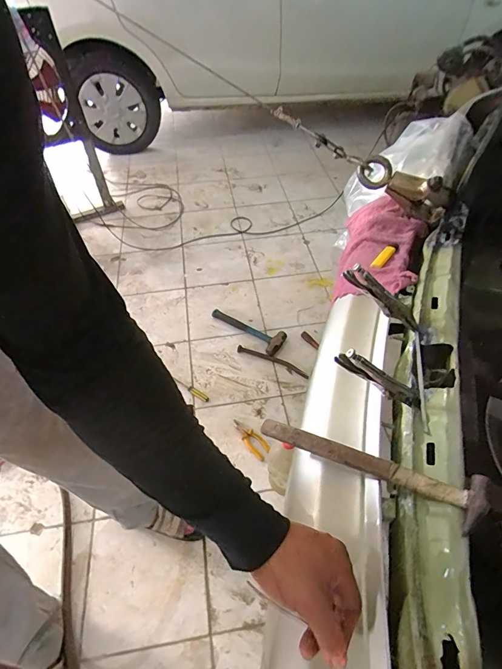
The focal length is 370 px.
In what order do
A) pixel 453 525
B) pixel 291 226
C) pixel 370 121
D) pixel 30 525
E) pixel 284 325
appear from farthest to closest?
pixel 370 121 → pixel 291 226 → pixel 284 325 → pixel 30 525 → pixel 453 525

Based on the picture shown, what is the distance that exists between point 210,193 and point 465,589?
222.5 cm

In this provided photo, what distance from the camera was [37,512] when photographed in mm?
1075

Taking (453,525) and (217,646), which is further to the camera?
(217,646)

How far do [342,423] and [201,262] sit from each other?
1362mm

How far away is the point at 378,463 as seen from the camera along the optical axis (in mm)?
453

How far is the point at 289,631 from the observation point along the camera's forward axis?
0.402 m

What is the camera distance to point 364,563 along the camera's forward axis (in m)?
0.417

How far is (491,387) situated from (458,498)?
1.049 ft

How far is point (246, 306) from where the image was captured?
1625 millimetres

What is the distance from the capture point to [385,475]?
1.458 ft

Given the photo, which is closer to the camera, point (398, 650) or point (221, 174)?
point (398, 650)

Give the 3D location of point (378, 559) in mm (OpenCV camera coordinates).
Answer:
(138, 244, 406)

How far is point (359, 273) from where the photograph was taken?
0.545m

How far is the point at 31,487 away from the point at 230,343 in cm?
80.2

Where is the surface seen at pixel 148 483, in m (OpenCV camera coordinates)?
(-0.093, 0.136, 0.339)

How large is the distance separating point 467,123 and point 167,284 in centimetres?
125.4

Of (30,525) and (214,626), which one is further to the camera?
(30,525)

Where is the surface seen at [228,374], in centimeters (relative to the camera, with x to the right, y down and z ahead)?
(-8.3, 14.8, 139.1)

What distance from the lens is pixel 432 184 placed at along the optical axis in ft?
2.506

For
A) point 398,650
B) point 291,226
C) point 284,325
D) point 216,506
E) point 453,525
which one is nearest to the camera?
point 216,506

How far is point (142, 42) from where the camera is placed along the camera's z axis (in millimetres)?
2178

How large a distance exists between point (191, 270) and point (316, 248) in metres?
0.620
